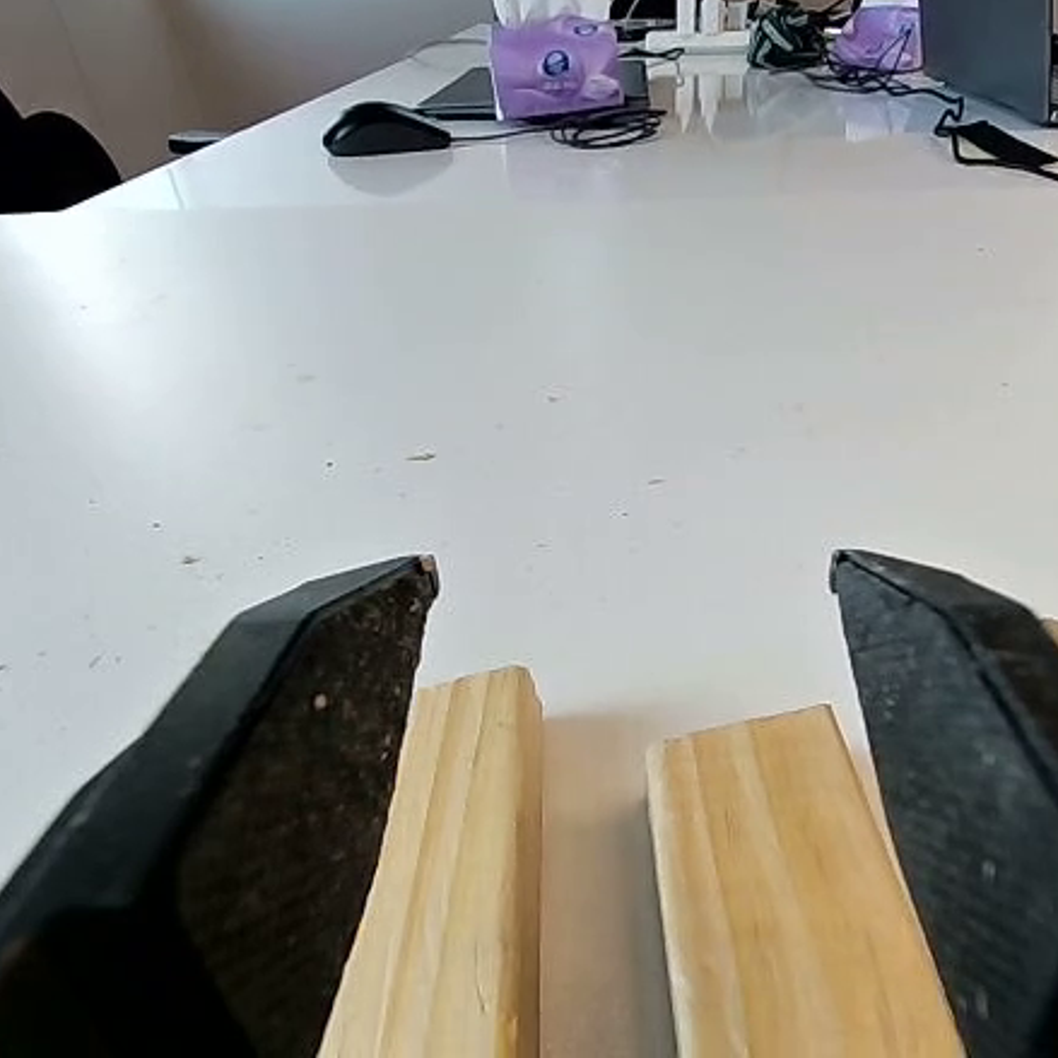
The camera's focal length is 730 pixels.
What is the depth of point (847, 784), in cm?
12.6
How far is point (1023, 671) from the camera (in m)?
0.063
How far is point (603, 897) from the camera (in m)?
0.135
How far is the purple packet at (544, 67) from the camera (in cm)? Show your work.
Physical size ≈ 11.3 cm
Edge pixels: (492, 76), (618, 56)
Size in the image = sqrt((618 - 492)^2 + (76 - 56)^2) = 128 px
Depth = focal length * physical size / size in the image = 730 * 11.3 / 128 = 64.4 cm
